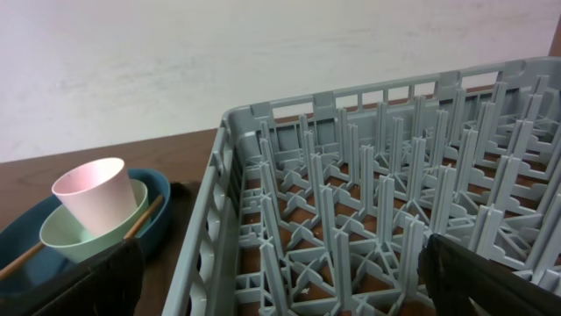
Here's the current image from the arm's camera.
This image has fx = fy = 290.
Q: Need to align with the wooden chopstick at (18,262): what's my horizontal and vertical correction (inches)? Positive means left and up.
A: +10.4, -5.8
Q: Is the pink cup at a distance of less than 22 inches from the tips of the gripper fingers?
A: Yep.
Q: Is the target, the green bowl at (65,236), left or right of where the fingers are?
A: left
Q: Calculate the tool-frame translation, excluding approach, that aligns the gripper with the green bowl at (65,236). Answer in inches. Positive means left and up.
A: +10.1, -6.2
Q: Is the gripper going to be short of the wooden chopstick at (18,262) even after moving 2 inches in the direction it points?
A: Yep.
